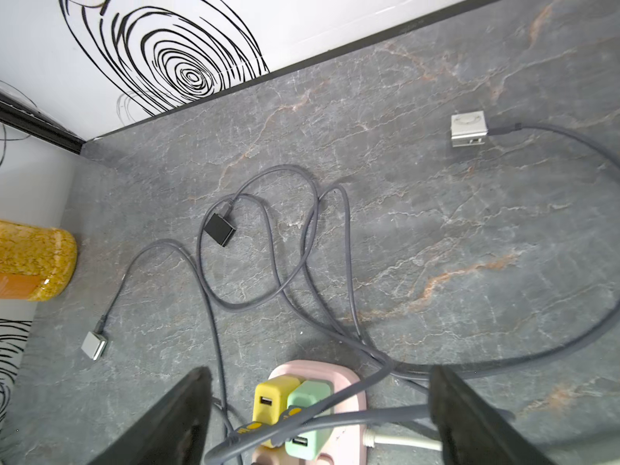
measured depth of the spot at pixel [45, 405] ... 47.4 cm
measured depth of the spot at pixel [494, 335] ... 21.4 cm
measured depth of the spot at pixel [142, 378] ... 38.7 cm
